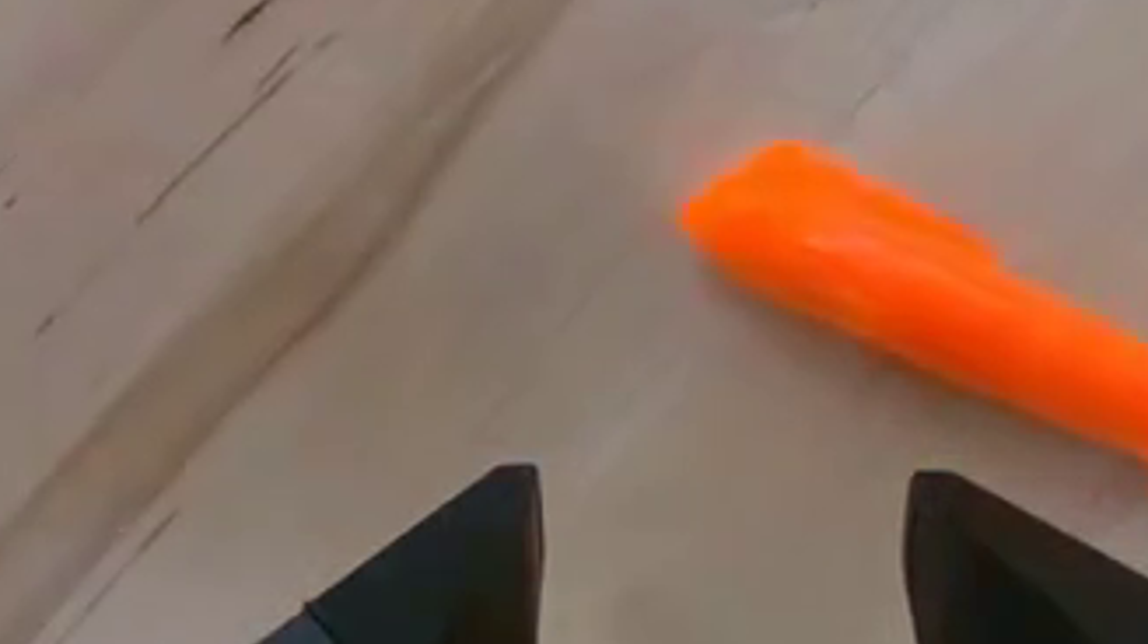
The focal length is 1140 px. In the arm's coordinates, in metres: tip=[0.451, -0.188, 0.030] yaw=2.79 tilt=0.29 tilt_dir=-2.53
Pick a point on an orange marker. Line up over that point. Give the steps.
Orange marker: pixel (831, 246)
Going straight down, the gripper lands at: (709, 489)
Error right in the image ≈ 0.011 m
Error up in the image ≈ 0.026 m
Image right, in the arm's axes = (cos(yaw), sin(yaw)) = (cos(2.79), sin(2.79)) = (-0.939, 0.344)
Image up, in the arm's axes = (-sin(yaw), cos(yaw)) = (-0.344, -0.939)
Move = error right · image right + error up · image up = 0.011 · (-0.939, 0.344) + 0.026 · (-0.344, -0.939) = (-0.019, -0.021) m
Target = tip + move = (0.451, -0.188) + (-0.019, -0.021) = (0.432, -0.209) m
Length of the move = √((-0.019)² + (-0.021)²) = 0.028 m
Lined up before moving (within 0.02 m)? 0.028 ≥ 0.02, so no
